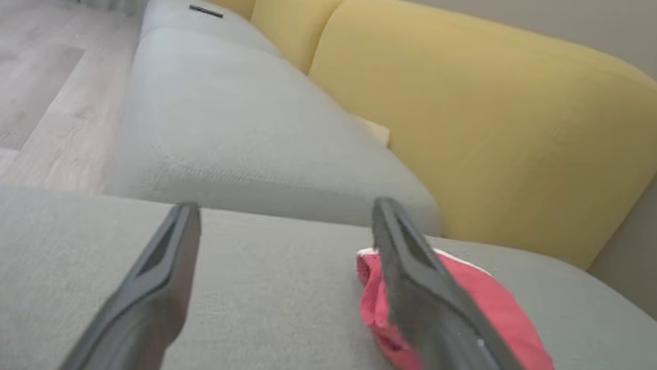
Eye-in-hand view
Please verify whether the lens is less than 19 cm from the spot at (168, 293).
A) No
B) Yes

B

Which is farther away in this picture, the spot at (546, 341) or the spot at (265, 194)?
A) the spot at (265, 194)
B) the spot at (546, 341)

A

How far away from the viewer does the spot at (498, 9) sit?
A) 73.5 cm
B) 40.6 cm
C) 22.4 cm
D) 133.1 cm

D

